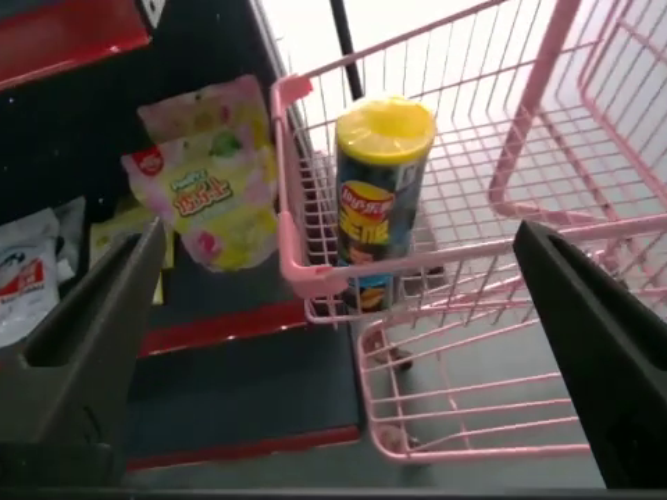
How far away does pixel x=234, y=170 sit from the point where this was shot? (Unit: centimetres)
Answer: approx. 56.0 cm
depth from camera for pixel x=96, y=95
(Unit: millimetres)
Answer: approx. 660 mm
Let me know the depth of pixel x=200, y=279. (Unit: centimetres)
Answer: approx. 66.5 cm
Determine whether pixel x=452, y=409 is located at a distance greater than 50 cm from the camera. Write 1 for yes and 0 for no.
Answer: 1
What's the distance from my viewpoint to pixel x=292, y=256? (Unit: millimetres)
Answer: approx. 375 mm
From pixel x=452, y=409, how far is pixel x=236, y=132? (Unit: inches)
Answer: approx. 32.0 in
